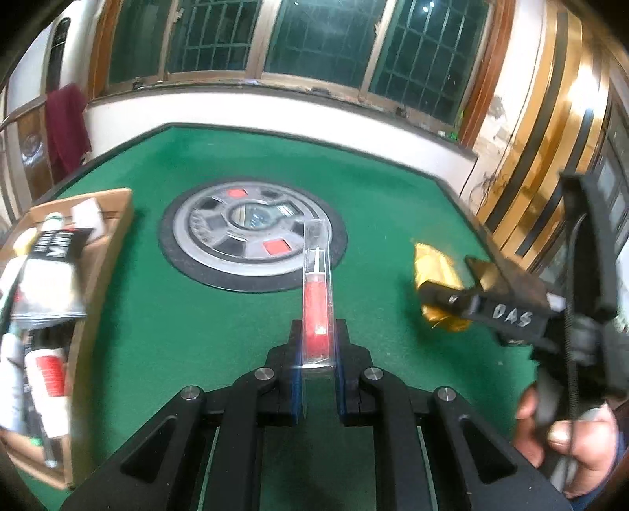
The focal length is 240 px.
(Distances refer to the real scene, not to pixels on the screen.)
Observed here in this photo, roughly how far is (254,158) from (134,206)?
9.45 inches

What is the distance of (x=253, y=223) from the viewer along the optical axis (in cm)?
26.1

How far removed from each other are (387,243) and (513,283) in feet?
0.778

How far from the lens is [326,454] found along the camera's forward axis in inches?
4.51

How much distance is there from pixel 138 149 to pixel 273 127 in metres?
0.891

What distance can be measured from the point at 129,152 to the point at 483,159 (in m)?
1.704

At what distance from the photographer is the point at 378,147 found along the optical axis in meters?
1.166

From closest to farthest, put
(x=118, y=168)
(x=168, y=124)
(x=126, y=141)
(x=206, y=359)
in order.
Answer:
(x=206, y=359)
(x=118, y=168)
(x=126, y=141)
(x=168, y=124)

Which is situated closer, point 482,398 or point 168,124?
point 482,398

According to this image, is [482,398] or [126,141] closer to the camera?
[482,398]

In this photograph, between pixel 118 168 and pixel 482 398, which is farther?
pixel 118 168

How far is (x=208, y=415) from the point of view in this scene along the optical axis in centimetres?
6.2

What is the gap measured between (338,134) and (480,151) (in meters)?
0.901

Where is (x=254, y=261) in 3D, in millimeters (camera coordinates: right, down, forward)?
(-57, -4, 220)

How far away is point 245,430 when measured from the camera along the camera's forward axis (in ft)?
0.171

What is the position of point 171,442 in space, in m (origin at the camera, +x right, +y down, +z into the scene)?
(-0.040, 0.048, 0.044)

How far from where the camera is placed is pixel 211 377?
0.135 metres

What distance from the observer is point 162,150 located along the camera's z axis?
15.06 inches

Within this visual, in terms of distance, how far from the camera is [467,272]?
29.4cm

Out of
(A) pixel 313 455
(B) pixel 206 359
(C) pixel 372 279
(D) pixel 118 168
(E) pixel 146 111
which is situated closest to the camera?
(A) pixel 313 455

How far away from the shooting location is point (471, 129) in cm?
100.8

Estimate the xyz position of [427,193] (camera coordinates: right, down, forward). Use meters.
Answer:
(0.258, -0.167, 0.491)

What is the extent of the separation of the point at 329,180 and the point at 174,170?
26.7cm
